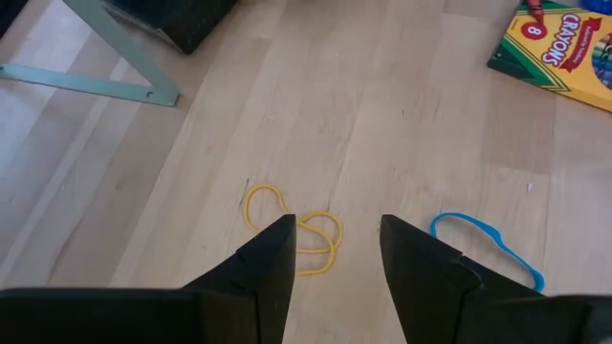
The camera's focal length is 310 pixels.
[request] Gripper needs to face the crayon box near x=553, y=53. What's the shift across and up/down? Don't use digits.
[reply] Right: seven inches, up: two inches.
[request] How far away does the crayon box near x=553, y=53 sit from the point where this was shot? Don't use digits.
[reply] Nine inches.
